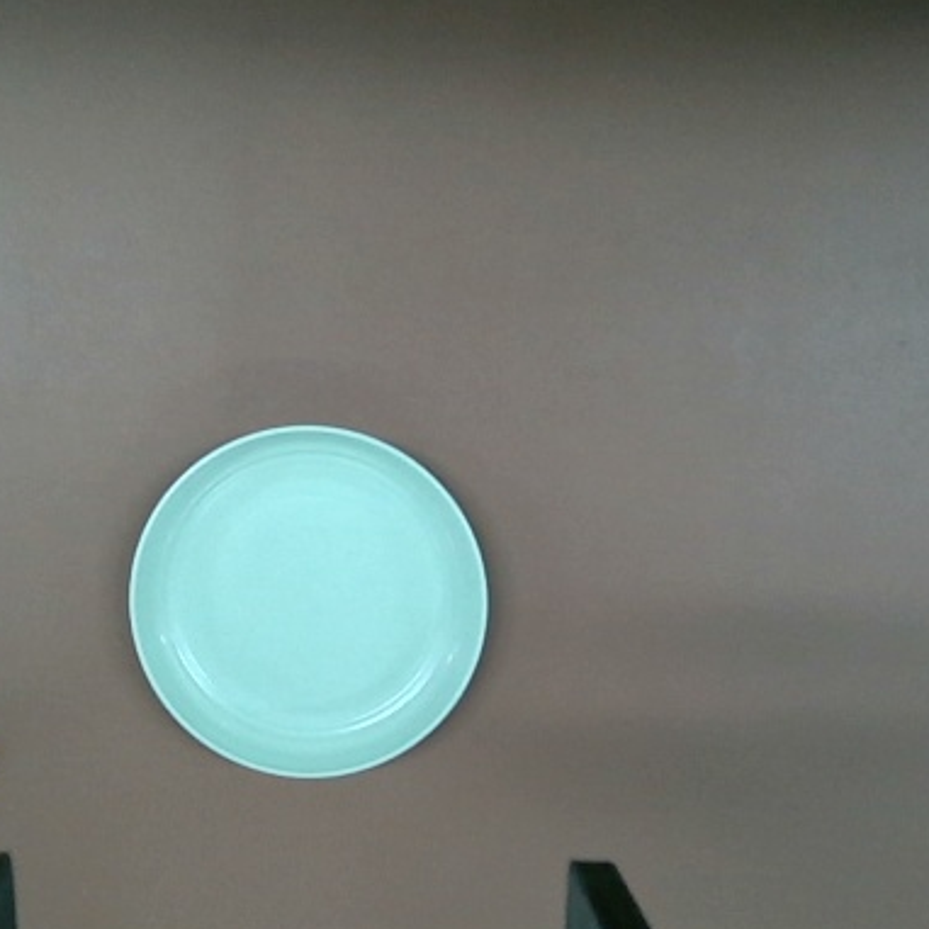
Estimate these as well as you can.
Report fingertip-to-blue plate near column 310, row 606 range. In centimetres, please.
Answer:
37.8 centimetres
